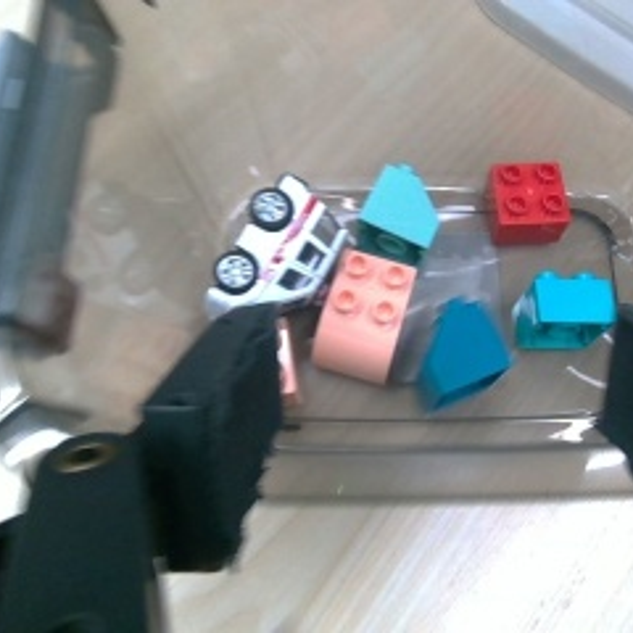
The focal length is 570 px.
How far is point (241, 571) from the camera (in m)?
0.22
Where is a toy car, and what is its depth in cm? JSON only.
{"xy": [275, 246], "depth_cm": 21.8}
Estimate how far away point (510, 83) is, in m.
0.30
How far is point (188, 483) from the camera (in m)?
0.07
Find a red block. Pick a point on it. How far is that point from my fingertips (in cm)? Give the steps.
Where the fingertips would meet: pixel (444, 355), depth ≈ 11.4 cm
Red block: pixel (528, 201), depth ≈ 25.3 cm
Forward = object depth − fingertip depth = 25.3 − 11.4 = 13.9 cm
Right of the fingertips ≈ 4.9 cm
Down from the fingertips ≈ -5.8 cm
Straight-line distance = √(forward² + right² + down²) = √(13.9² + 4.9² + (-5.8)²) = 15.8 cm
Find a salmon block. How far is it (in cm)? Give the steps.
Position in the image: (365, 315)
Edge pixels: (346, 376), (379, 256)
Span in pixels = √((379 − 346)² + (376 − 256)²) = 124 px
Real span ≈ 5.1 cm
Distance from the camera = focal length × real span ÷ span in pixels = 570 × 5.1 ÷ 124 = 23.4 cm
